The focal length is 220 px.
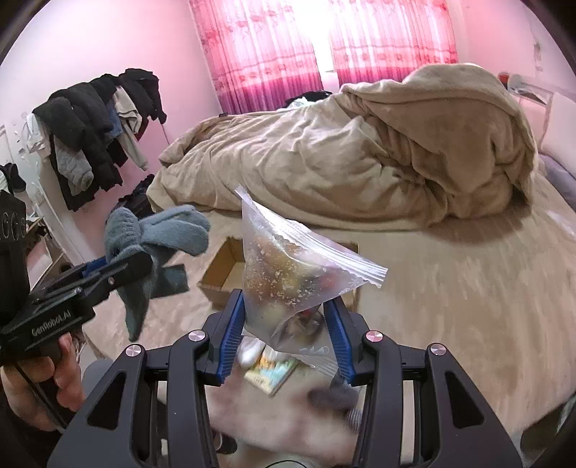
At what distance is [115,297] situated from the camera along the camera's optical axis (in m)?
0.454

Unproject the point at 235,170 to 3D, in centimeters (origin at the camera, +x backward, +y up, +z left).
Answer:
(-56.9, 17.6, 13.0)

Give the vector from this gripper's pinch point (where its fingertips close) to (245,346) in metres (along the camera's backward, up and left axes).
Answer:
(-0.146, -0.116, 0.054)

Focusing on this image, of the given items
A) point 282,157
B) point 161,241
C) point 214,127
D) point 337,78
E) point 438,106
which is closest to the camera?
point 161,241

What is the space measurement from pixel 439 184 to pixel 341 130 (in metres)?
0.247

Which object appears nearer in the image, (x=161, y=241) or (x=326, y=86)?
(x=161, y=241)

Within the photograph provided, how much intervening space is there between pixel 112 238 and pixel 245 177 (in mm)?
439

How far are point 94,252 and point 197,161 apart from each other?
147.4 centimetres

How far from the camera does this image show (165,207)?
2.449 feet

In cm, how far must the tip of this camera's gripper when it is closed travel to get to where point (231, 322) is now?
4.5

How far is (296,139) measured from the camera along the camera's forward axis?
534 millimetres

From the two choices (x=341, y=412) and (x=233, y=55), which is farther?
(x=233, y=55)

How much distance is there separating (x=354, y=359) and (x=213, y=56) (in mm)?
3323

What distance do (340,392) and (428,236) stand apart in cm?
37.2

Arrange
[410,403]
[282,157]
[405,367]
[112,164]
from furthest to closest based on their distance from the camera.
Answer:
[112,164] → [282,157] → [410,403] → [405,367]

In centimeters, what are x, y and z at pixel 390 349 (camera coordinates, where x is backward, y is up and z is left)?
(-6.8, -4.2, -3.9)

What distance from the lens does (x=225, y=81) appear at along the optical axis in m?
2.345

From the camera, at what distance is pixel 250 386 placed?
27.1cm

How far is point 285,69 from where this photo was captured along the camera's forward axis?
6.957 feet

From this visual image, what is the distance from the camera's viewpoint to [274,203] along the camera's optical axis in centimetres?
53.4

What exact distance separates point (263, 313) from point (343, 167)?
1.264ft

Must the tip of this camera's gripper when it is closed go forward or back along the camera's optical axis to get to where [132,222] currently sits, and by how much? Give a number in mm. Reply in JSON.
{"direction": "forward", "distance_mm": 32}

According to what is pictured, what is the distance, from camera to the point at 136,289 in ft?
0.462

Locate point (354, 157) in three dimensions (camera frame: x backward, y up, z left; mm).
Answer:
(-413, 158, -142)

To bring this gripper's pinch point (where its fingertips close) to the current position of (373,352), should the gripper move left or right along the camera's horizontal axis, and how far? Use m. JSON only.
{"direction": "right", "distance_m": 0.032}

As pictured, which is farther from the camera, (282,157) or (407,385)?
(282,157)

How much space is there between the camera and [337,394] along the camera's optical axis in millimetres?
224
